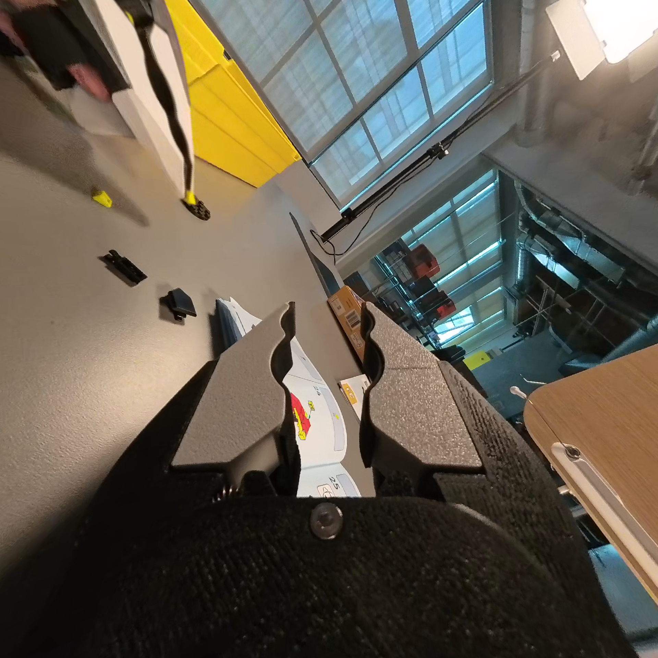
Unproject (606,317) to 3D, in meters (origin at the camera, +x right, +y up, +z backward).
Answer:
(3.970, 0.160, -3.956)

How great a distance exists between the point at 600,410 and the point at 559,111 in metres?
3.925

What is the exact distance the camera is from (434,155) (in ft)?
2.590

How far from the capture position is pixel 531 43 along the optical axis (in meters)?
2.143

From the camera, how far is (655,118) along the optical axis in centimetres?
192.6

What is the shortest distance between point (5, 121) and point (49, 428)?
182mm

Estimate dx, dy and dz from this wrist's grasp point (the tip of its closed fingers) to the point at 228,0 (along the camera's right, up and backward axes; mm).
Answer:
(-709, 2298, -1787)

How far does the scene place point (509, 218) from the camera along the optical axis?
448.5 cm

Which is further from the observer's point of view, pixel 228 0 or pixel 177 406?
pixel 228 0

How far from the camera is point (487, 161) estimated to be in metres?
3.223

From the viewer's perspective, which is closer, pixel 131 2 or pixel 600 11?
pixel 131 2

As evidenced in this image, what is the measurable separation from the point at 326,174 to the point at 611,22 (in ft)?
9.295

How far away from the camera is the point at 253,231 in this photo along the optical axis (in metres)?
0.390

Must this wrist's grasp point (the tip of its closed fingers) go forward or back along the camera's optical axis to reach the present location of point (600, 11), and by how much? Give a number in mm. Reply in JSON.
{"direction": "forward", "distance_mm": 465}

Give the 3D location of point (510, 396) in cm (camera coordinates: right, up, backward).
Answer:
(323.1, -119.9, -491.5)

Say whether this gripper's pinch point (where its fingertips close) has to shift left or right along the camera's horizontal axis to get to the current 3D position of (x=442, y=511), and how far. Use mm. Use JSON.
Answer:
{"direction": "right", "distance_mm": 21}

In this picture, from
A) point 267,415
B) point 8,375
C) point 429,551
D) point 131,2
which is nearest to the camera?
point 429,551

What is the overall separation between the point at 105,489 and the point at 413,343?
95 millimetres

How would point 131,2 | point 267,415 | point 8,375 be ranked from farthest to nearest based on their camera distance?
point 131,2 → point 8,375 → point 267,415

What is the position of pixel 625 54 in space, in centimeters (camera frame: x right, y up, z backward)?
(67.1, 62.0, -62.4)

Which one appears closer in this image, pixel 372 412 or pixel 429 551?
pixel 429 551

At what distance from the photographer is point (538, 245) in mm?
3919

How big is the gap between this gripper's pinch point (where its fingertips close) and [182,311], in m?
0.094

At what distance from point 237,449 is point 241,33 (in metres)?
3.096

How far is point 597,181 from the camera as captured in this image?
2438 millimetres

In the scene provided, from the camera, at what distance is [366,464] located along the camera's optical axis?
0.874 ft

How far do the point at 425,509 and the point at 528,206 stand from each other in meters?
4.484
